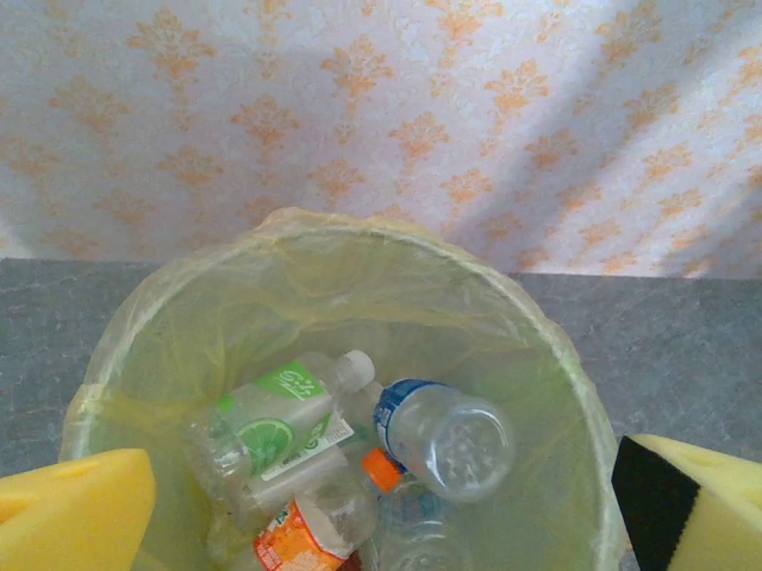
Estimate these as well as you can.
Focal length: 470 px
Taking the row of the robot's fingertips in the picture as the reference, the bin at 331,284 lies above it.
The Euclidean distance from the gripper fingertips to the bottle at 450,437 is 200 mm.
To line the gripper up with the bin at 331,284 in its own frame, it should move 35 mm to the left and 69 mm down.
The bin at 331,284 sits 237 mm from the gripper's fingertips.
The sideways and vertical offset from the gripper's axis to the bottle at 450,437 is 42 mm to the right and 131 mm down.
